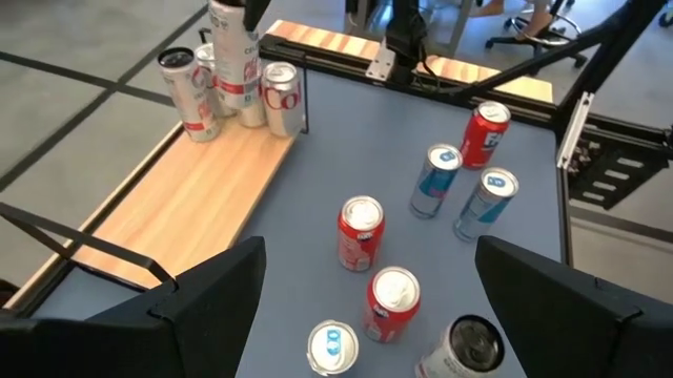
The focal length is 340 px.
Operator: Looking down the gripper's axis, how far ahead of the tips is the blue-tabbed can @ (443, 163)?
Robot: ~393 mm.
Operator: hmm, the blue-tabbed can @ (443, 163)... left of my hand or right?
Robot: Right.
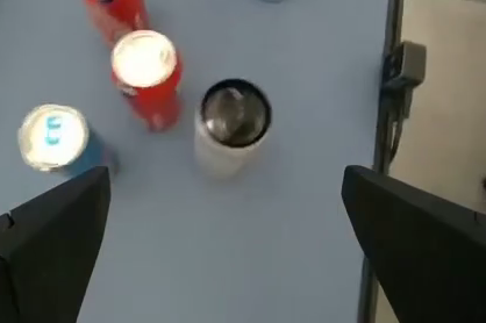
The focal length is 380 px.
Operator: Looking down the gripper's axis, how far ahead of the tips is the silver can @ (233, 113)?
Robot: ~172 mm.
Operator: hmm, the silver can @ (233, 113)... left of my hand or right?
Robot: Right.
